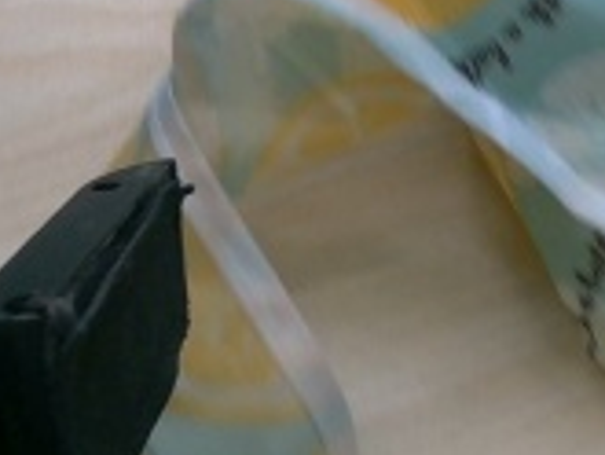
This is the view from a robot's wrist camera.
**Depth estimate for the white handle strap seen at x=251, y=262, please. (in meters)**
0.134 m, roughly.

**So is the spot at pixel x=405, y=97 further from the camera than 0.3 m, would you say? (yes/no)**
No

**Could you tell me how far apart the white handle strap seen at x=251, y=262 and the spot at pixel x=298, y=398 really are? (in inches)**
That's roughly 0.9 in.

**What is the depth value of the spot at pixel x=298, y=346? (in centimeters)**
It's roughly 13.3 cm from the lens.

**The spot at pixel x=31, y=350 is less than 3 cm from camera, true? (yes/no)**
No

